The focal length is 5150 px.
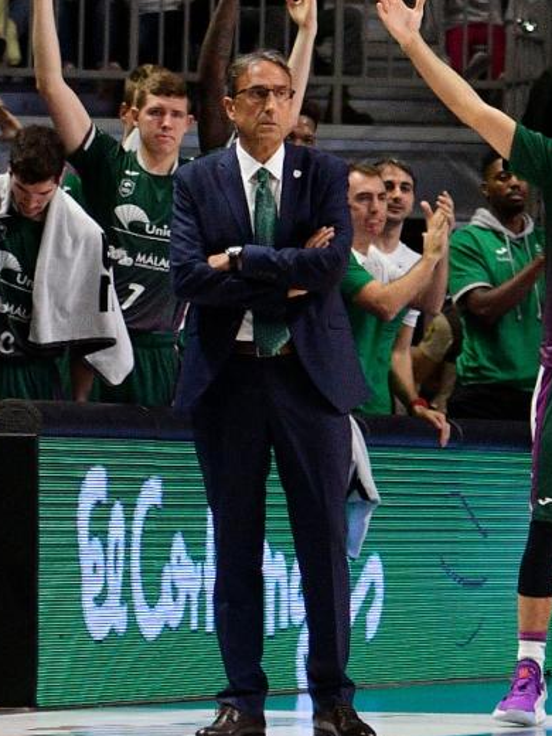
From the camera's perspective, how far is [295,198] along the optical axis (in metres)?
16.3

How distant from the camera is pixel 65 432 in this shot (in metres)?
19.0

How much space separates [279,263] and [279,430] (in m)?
0.53

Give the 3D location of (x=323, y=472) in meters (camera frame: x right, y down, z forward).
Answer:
(0.15, 0.32, 15.85)

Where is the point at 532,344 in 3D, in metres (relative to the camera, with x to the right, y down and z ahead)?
(1.19, -0.11, 23.83)

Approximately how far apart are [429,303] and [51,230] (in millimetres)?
2676

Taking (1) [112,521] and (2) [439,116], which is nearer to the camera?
(1) [112,521]

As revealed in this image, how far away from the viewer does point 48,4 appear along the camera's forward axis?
18.2 metres

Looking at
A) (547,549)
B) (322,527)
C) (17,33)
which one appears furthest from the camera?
(17,33)

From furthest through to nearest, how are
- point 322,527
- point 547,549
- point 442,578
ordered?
1. point 442,578
2. point 547,549
3. point 322,527

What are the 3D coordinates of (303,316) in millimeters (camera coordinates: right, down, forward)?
(85, -160, 15939)

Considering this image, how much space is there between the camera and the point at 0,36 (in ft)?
105

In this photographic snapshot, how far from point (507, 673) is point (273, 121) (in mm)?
8739

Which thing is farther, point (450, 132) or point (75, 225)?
point (450, 132)

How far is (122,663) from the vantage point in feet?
65.2

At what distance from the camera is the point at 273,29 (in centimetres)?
3317

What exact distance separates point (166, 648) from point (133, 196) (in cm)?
186

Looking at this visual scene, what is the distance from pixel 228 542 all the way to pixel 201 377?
0.52 meters

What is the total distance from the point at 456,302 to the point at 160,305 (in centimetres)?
320

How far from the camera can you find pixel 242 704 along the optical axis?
15930 mm

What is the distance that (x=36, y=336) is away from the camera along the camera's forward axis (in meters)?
19.3

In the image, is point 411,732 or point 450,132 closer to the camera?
point 411,732

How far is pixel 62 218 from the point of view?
19270mm
